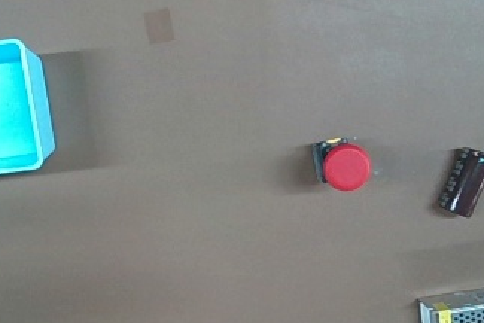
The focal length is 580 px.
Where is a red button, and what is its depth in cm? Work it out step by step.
Location: (346, 165)
Endpoints: (323, 167), (370, 167)
Size in pixels = 370 - 323 = 47 px
Real size ≈ 3.8 cm
Depth = focal length × real size / size in pixels = 580 × 3.8 / 47 = 46.9 cm
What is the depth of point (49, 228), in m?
0.560
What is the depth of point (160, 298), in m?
0.567
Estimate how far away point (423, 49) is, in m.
0.532
